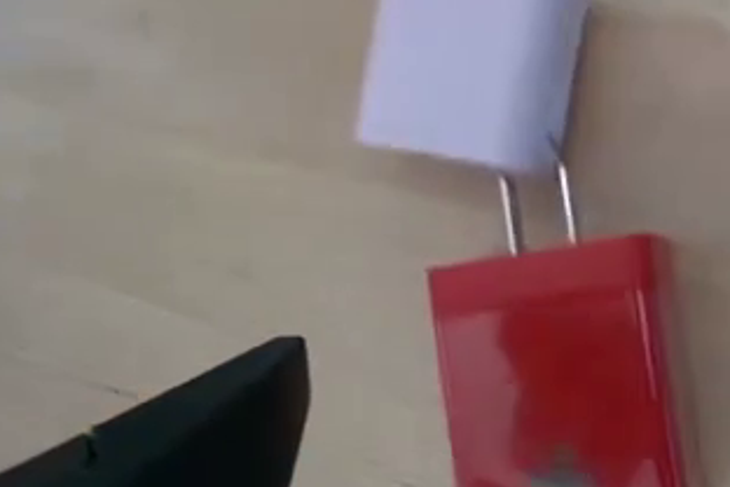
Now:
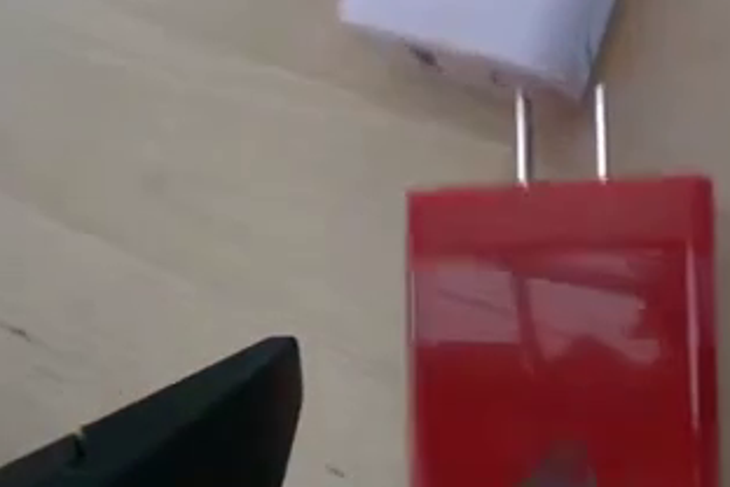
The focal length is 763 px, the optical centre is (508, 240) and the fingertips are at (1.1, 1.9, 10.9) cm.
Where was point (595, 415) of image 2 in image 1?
[578, 425]
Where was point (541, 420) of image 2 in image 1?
[539, 433]
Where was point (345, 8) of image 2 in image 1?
[359, 131]
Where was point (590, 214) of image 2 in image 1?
[565, 271]
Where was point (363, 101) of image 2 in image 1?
[382, 190]
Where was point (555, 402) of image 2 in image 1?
[555, 414]
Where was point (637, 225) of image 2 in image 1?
[601, 277]
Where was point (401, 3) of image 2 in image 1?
[401, 121]
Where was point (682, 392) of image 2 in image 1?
[646, 399]
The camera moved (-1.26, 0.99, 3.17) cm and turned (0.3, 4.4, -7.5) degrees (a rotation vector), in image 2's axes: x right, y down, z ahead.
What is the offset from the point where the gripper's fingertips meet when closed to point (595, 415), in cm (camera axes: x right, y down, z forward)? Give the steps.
In image 1: (578, 425)
Lens distortion: small
Without the rotation = (578, 425) rotated by (-0.3, -4.4, 7.5) degrees = (494, 432)
Parallax in x = 494 - 595 = -101 px
Pixels from centre = 494 - 508 = -14 px
Depth = (focal length * move right - pixels from centre * move ahead) / parallax = (763 * (-1.26) - (-14) * 3.17) / (-101) = (-961.38 - (-44.38)) / (-101) = -917 / (-101) = 9.1 cm
Right of the camera = (x - centre x) * depth / focal length = (595 - 508) * 9.1 / 763 = 1.0 cm
Down from the camera = (y - centre y) * depth / focal length = (415 - 240) * 9.1 / 763 = 2.1 cm
From the fingertips = (right, down, depth) - fingertips = (1.0, 2.1, 9.1) - (1.1, 1.9, 10.9) = (-0.1, 0.2, -1.8) cm
Is that point where the fingertips would close? yes
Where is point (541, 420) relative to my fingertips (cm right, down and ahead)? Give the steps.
In image 1: (539, 433)
Lens distortion: small
Without the rotation = (539, 433) rotated by (-0.3, -4.4, 7.5) degrees = (455, 436)
Parallax in x = 455 - 541 = -86 px
Pixels from centre = 455 - 508 = -53 px
Depth = (focal length * move right - pixels from centre * move ahead) / parallax = (763 * (-1.26) - (-53) * 3.17) / (-86) = (-961.38 - (-168.01)) / (-86) = -793.37 / (-86) = 9.2 cm
Right of the camera = (x - centre x) * depth / focal length = (541 - 508) * 9.2 / 763 = 0.4 cm
Down from the camera = (y - centre y) * depth / focal length = (420 - 240) * 9.2 / 763 = 2.2 cm
From the fingertips = (right, down, depth) - fingertips = (0.4, 2.2, 9.2) - (1.1, 1.9, 10.9) = (-0.7, 0.3, -1.7) cm
Is that point where the fingertips would close? yes
